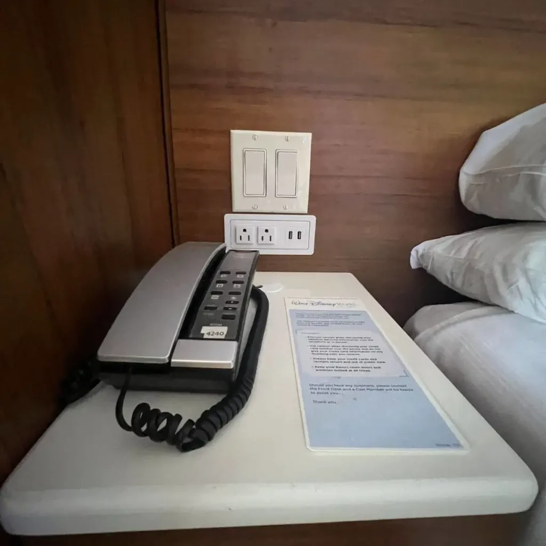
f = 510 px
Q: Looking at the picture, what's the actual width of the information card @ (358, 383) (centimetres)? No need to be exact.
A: The real width of the information card @ (358, 383) is roughly 11 centimetres.
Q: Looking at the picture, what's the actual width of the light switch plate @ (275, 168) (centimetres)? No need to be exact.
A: The real width of the light switch plate @ (275, 168) is roughly 11 centimetres.
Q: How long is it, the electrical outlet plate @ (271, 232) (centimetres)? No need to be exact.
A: Physically, the electrical outlet plate @ (271, 232) is about 13 centimetres in length.
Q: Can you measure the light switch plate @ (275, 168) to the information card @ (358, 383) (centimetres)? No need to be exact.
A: Between the light switch plate @ (275, 168) and the information card @ (358, 383), the distance is 34 centimetres.
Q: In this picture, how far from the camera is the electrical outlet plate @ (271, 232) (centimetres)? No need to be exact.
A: The range from the camera to the electrical outlet plate @ (271, 232) is 73 centimetres.
